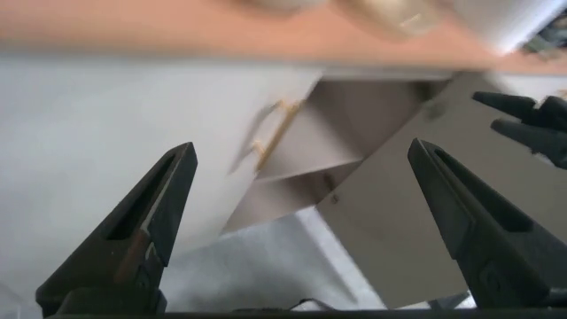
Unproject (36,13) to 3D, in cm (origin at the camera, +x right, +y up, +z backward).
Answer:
(-11.8, 7.2, -13.6)

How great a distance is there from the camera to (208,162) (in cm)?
39.2

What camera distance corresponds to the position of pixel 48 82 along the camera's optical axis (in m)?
0.177

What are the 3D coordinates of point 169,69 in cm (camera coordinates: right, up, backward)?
(-8.5, 7.0, -21.3)

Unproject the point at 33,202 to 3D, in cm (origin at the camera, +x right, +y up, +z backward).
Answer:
(-25.2, -3.8, -28.6)

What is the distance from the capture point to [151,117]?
0.250 m

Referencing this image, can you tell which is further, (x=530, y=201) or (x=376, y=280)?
(x=376, y=280)

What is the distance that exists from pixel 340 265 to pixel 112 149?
3.086 feet

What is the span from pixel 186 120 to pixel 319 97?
2.138ft

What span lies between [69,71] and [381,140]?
0.684m

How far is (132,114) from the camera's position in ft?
0.779

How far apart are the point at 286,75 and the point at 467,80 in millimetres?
447

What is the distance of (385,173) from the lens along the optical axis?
752 mm

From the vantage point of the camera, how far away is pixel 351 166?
834 mm

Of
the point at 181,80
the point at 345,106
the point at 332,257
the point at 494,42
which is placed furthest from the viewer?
the point at 332,257

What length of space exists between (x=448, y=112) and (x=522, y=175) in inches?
6.94

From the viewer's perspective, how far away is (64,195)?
30.0cm

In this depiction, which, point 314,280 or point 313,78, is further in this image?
point 314,280

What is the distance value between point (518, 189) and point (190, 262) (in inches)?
32.61

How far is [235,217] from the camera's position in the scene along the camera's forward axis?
839 mm

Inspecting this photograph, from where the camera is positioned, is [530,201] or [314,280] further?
[314,280]

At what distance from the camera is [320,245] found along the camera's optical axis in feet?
3.470

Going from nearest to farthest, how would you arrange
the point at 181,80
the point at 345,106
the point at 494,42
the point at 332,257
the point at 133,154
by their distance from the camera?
the point at 181,80 < the point at 133,154 < the point at 494,42 < the point at 345,106 < the point at 332,257
